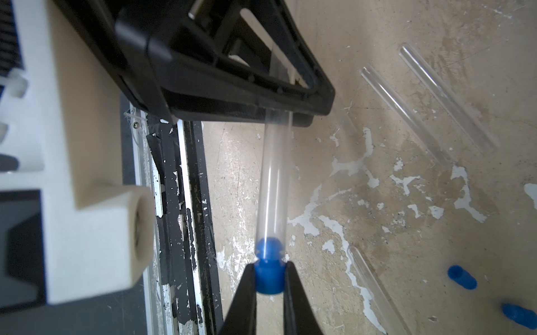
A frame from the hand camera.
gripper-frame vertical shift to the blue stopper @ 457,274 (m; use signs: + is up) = -0.100
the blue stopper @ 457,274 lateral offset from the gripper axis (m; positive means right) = +0.205
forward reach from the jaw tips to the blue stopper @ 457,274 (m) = 0.072
